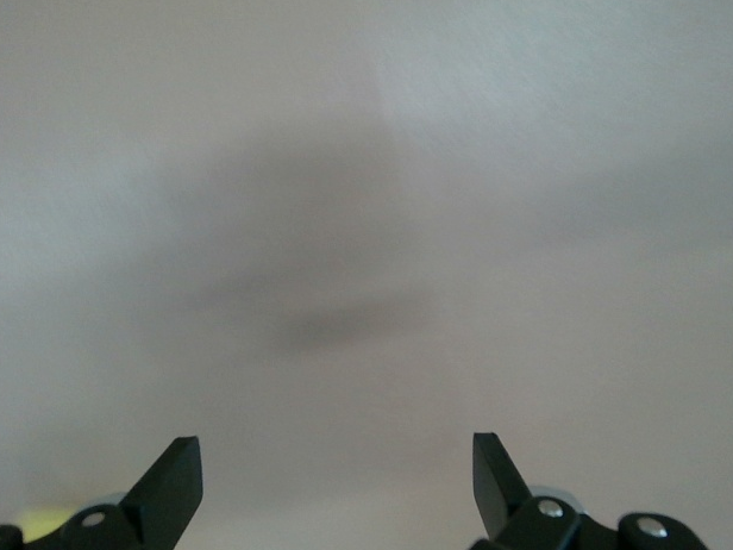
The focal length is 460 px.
Input: At what distance from the camera does the surface at column 186, row 481 appear? Reply in plain English.
Output: The range from the camera to the surface at column 186, row 481 is 13.7 centimetres.
Input: does the surface at column 493, row 347 sit further than 20 centimetres away from the lens
Write 1 for yes and 0 for no.
Output: 1
Input: Please tell me the depth of the surface at column 334, row 126 as seen from the camera. Reply in plain English.
Output: Measured from the camera, the surface at column 334, row 126 is 28.7 centimetres away.
Input: What distance separates the surface at column 493, row 347 from the surface at column 362, row 244? Reply in plain English.
Output: The estimated distance from the surface at column 362, row 244 to the surface at column 493, row 347 is 11.9 centimetres.
Input: what is distance between the surface at column 694, row 288 and the surface at column 658, row 380
Reply in plain English.
Output: Between the surface at column 694, row 288 and the surface at column 658, row 380, the distance is 7.1 centimetres.
Input: Checking: how far is the surface at column 186, row 481 from the surface at column 382, row 251? Reply in plain English.
Output: The straight-line distance between the surface at column 186, row 481 and the surface at column 382, row 251 is 20.0 centimetres.
Input: Please tell me the depth of the surface at column 382, row 251 as seen from the camera. Reply in plain English.
Output: From where the picture was taken, the surface at column 382, row 251 is about 31.0 centimetres away.
